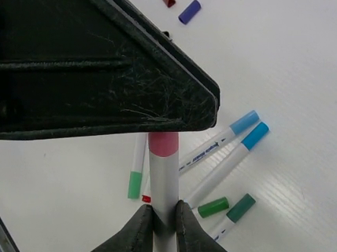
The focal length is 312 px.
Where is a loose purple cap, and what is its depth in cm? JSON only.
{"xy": [190, 11], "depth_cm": 38.2}
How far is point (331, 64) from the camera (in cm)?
30.7
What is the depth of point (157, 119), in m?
0.110
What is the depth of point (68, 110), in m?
0.109
